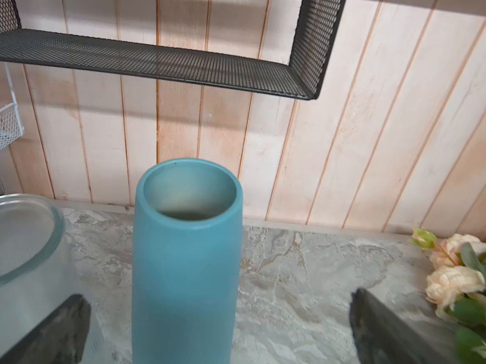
**Question:** Quick one, camera's view: which side of the green leaf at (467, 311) is farther from the gripper, left or right? Return JSON.
**Answer:** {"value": "right"}

**Question:** Does reaching the green leaf with the camera take a longer move than reaching the teal vase? Return JSON.
**Answer:** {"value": "yes"}

**Question:** From the camera's angle, does the green leaf head right if it's pushed away from the teal vase? Return JSON.
**Answer:** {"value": "yes"}

**Question:** In a camera coordinate system whose z axis points into the scene, would the green leaf sit at a lower z than the teal vase? Return JSON.
**Answer:** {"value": "no"}

